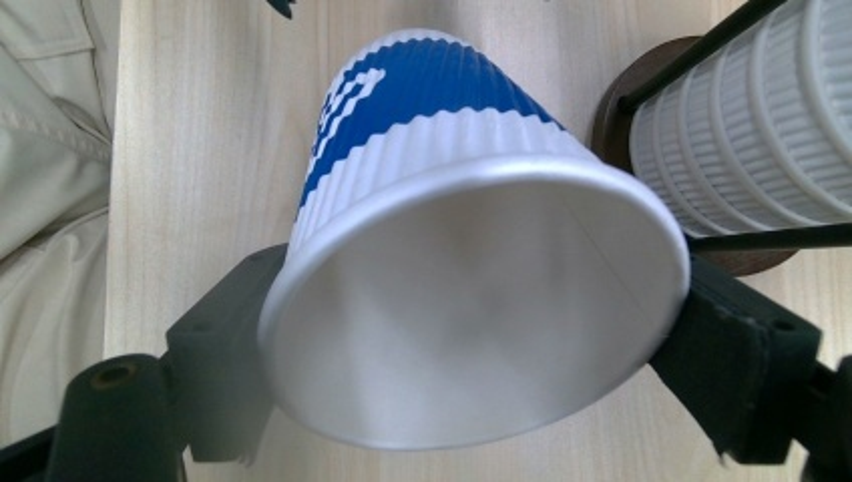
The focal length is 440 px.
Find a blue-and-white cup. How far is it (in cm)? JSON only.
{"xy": [477, 294], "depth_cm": 9.5}
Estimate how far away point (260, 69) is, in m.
0.18
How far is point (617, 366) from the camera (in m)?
0.09
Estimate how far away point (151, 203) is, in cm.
17.4
